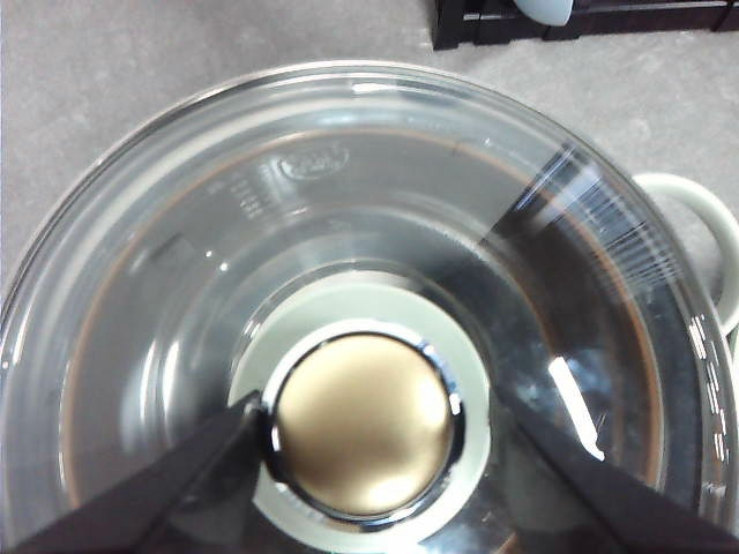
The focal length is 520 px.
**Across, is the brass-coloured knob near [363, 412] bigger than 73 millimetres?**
No.

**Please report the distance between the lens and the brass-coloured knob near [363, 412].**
About 0.114 metres from the camera.

